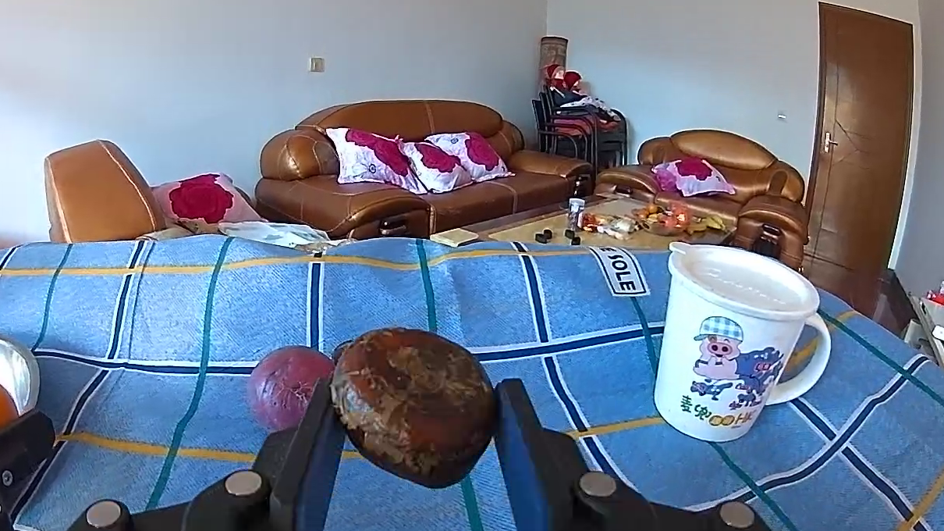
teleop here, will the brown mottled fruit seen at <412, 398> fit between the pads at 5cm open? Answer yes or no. Yes
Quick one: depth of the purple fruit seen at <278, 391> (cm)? 23.2cm
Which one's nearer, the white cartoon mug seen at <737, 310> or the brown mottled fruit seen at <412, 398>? The brown mottled fruit
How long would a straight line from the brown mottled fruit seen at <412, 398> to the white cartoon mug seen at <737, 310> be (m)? 0.191m
